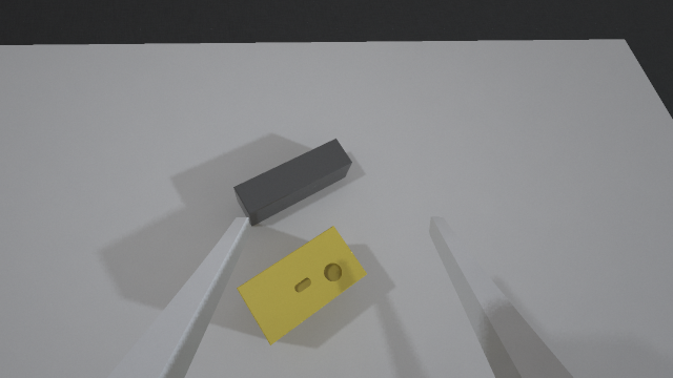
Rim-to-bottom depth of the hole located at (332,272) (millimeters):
5
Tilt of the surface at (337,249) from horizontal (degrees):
0
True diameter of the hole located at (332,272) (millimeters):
11
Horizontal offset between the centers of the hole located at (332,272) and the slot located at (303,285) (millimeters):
18
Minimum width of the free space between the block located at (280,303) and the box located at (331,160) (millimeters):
38
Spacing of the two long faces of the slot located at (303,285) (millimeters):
5
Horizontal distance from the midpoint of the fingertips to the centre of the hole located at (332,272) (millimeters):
12
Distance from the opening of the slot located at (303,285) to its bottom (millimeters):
3
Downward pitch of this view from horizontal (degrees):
66
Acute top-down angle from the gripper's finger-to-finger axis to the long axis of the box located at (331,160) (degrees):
33
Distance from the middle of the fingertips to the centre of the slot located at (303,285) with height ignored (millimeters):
14
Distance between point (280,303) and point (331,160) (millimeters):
111
